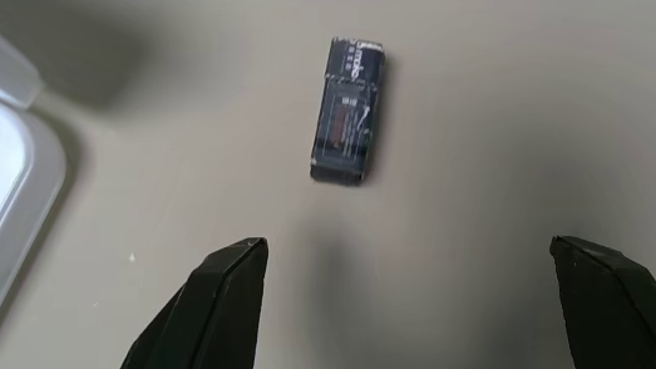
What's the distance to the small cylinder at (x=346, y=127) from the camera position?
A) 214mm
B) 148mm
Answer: B)
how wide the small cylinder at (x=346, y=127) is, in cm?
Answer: 1.7cm
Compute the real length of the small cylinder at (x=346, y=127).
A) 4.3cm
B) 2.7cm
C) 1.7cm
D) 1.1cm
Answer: A)
